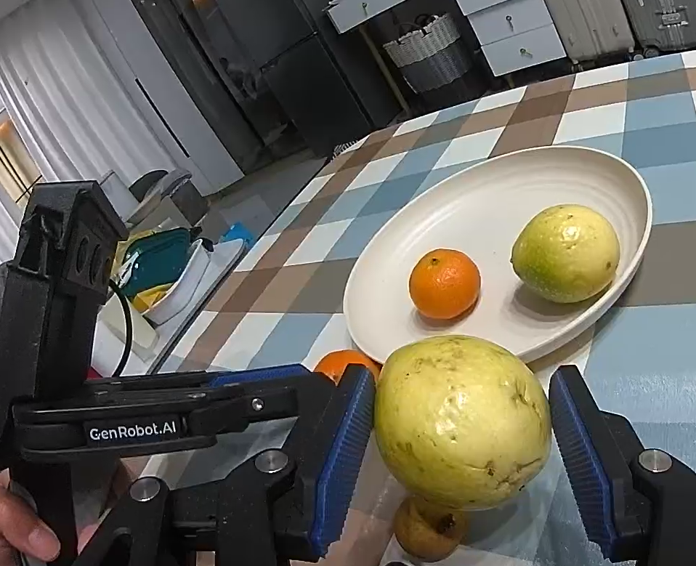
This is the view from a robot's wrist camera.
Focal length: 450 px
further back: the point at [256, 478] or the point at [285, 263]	The point at [285, 263]
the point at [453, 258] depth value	24.1 centimetres
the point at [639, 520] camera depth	5.5 centimetres
